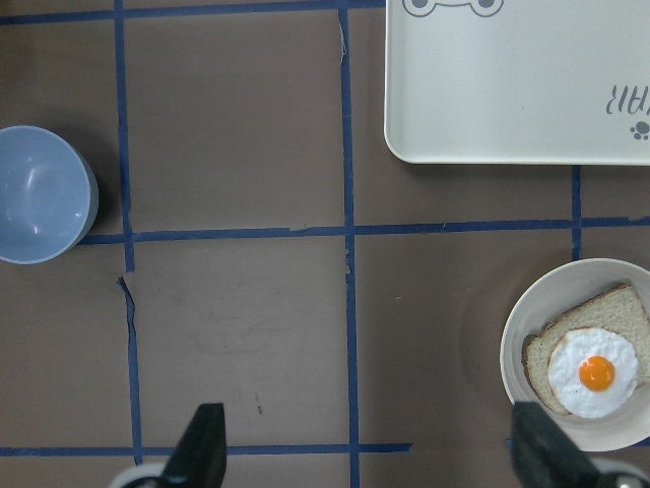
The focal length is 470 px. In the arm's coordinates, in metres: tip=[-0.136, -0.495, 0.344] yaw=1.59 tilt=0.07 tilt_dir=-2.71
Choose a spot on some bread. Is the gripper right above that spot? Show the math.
Bread: pixel (614, 310)
Spot straight below the gripper: (349, 286)
Offset right in the picture ≈ 0.272 m
Offset up in the picture ≈ -0.023 m
Picture right, in the arm's axes = (cos(yaw), sin(yaw)) = (cos(1.59), sin(1.59)) = (-0.019, 1.000)
Picture up, in the arm's axes = (-sin(yaw), cos(yaw)) = (-1.000, -0.019)
Move = offset right × picture right + offset up × picture up = 0.272 × (-0.019, 1.000) + (-0.023) × (-1.000, -0.019) = (0.018, 0.272) m
Goal = tip + move = (-0.136, -0.495) + (0.018, 0.272) = (-0.118, -0.223) m
Distance to move = √(0.018² + 0.272²) = 0.273 m
Lined up (within 0.02 m)? 0.273 ≥ 0.02, so no
